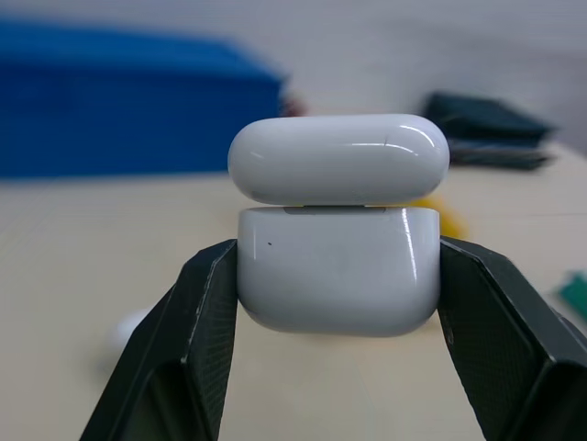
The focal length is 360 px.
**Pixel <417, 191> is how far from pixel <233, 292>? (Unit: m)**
0.049 m

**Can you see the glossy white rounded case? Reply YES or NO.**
YES

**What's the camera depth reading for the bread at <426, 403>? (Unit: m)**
I can't spot any bread.

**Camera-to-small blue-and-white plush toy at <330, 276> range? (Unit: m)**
This photo doesn't show any small blue-and-white plush toy.

